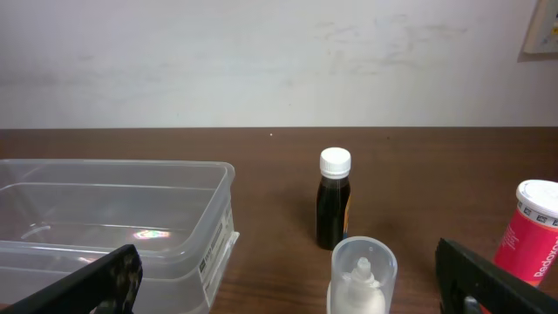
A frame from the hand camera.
The forward offset of the white cap located at column 335, row 163 from the gripper's fingertips along the gripper's axis is 6.9 inches.
To line the gripper up with the white cap located at column 335, row 163, it needs to move 2.2 inches right.
